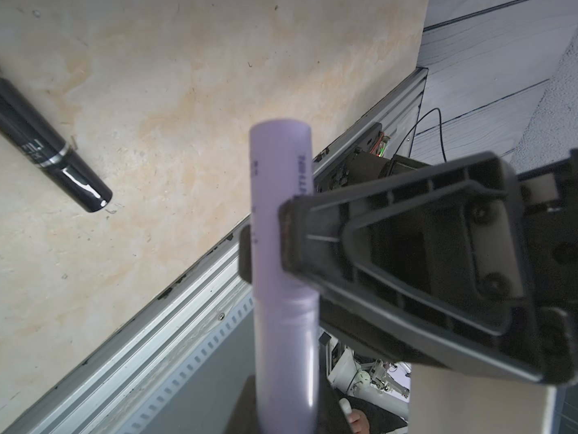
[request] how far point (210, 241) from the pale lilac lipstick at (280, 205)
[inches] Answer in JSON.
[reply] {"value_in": 9.5}
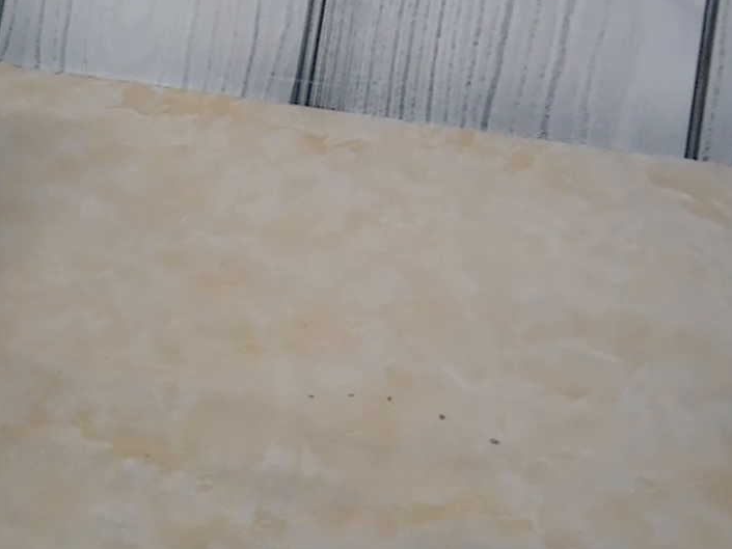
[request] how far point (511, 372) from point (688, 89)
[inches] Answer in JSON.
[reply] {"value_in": 7.9}
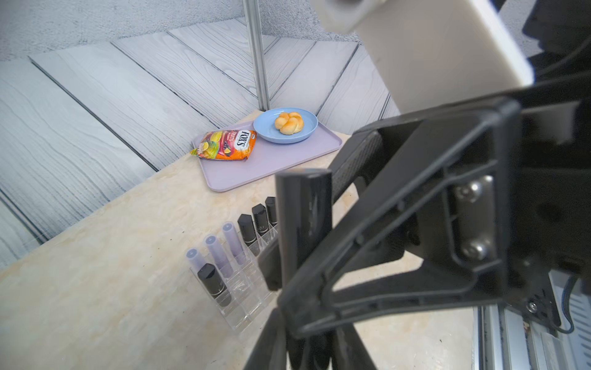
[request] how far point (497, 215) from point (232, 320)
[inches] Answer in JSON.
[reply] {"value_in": 12.3}
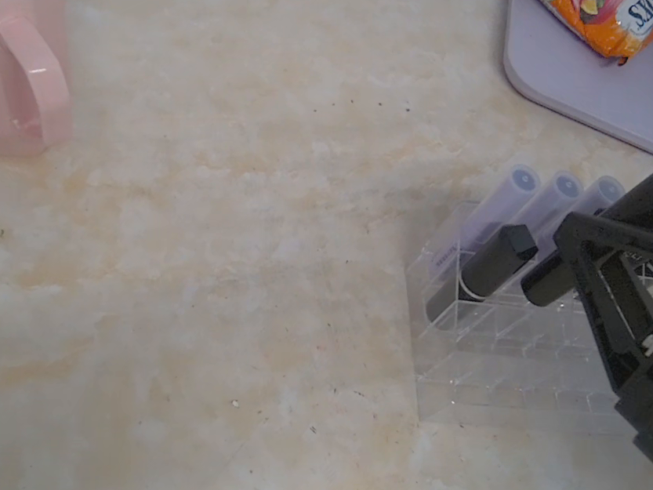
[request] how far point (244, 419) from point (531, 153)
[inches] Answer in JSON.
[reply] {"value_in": 12.1}
